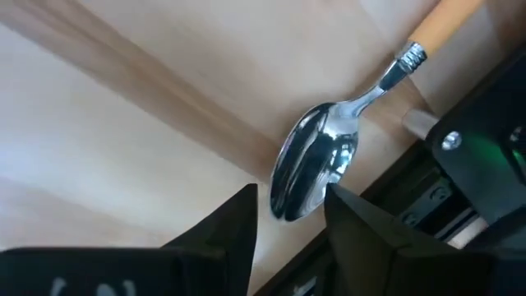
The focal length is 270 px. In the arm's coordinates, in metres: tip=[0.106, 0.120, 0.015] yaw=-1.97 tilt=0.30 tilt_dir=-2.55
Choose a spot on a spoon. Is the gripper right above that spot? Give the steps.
Spoon: pixel (316, 164)
Spot straight below the gripper: (282, 175)
Offset right in the picture ≈ 0.016 m
Offset up in the picture ≈ 0.003 m
Picture right, in the arm's axes = (cos(yaw), sin(yaw)) = (cos(-1.97), sin(-1.97)) = (-0.389, -0.921)
Picture up, in the arm's axes = (-sin(yaw), cos(yaw)) = (0.921, -0.389)
Move = offset right × picture right + offset up × picture up = 0.016 × (-0.389, -0.921) + 0.003 × (0.921, -0.389) = (-0.003, -0.016) m
Target = tip + move = (0.106, 0.120) + (-0.003, -0.016) = (0.103, 0.104) m
Length of the move = √((-0.003)² + (-0.016)²) = 0.016 m
Lined up (within 0.02 m)? 0.016 < 0.02, so yes
